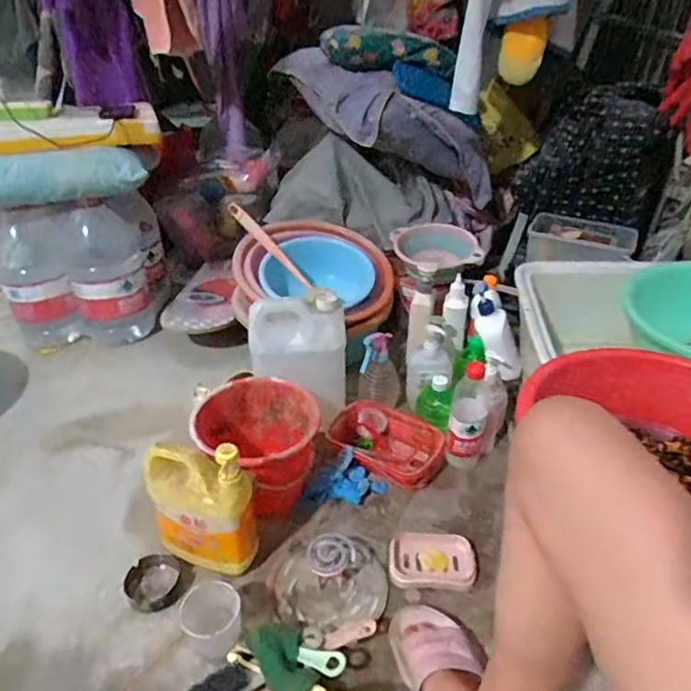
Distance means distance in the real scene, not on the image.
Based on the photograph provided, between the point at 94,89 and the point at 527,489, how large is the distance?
1.508 meters

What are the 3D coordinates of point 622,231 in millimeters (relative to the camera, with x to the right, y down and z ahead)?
(671, -277, 1353)

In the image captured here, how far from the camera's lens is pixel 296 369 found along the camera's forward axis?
101.5 centimetres

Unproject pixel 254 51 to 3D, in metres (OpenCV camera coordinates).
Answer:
(-0.284, -0.913, 1.738)

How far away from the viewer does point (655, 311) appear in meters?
1.145

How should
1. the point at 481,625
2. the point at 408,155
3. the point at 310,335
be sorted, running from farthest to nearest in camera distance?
the point at 408,155 → the point at 310,335 → the point at 481,625

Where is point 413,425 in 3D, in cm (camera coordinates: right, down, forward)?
(12.8, 15.3, 106.3)

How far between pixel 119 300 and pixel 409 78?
0.870m

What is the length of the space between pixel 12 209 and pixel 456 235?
982 mm

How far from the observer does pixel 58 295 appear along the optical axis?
4.269 feet

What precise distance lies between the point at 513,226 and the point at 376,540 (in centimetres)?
98.4

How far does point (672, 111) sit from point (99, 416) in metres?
1.491

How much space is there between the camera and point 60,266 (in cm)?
126.9

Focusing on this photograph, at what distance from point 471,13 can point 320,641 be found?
3.730 feet

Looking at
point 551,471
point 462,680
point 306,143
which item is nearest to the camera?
point 551,471

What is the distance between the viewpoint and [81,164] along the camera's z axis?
3.771ft

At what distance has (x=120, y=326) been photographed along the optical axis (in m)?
1.364

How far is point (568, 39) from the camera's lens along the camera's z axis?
114.6 centimetres

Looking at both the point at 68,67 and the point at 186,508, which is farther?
the point at 68,67

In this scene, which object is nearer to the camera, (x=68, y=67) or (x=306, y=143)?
(x=68, y=67)

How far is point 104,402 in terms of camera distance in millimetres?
1182

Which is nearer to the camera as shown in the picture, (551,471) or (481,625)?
(551,471)

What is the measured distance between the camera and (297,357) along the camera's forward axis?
995 millimetres
